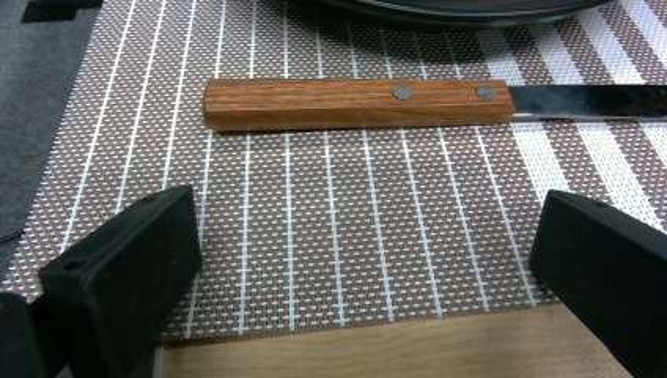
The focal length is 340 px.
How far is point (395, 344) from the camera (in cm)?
8.7
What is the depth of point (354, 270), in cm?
9.5
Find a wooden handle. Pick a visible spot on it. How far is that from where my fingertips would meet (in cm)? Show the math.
Where the fingertips would meet: pixel (362, 211), depth ≈ 11.4 cm
Wooden handle: pixel (249, 104), depth ≈ 10.4 cm
Forward = object depth - fingertip depth = 10.4 - 11.4 = -1.0 cm
Right of the fingertips ≈ -3.5 cm
Down from the fingertips ≈ -3.3 cm
Total distance = √(forward² + right² + down²) = √((-1.0)² + (-3.5)² + (-3.3)²) = 4.9 cm
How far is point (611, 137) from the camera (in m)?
0.114
